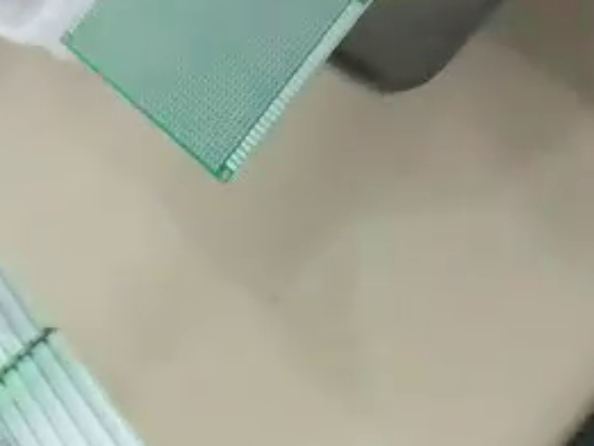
**For the surface at (549, 51) and the surface at (28, 392), which is farther from the camera?
(A) the surface at (28, 392) (B) the surface at (549, 51)**
A

**Is the surface at (469, 117) less than 10 inches out from the lens?
(A) No (B) Yes**
A

**How far away from the viewer does the surface at (299, 117) sit?
(A) 29.0 inches (B) 53.6 inches**
A

**What is the depth value of the surface at (117, 230)?
(A) 8.7 inches (B) 16.6 inches (C) 31.6 inches**
C

**Along the viewing direction, how far away is the surface at (183, 294)?
(A) 29.1 inches (B) 19.5 inches (C) 43.5 inches**
A

**Give the depth of the surface at (358, 242) relative to the camera.
(A) 50.0 inches (B) 26.4 inches (C) 14.0 inches**
B

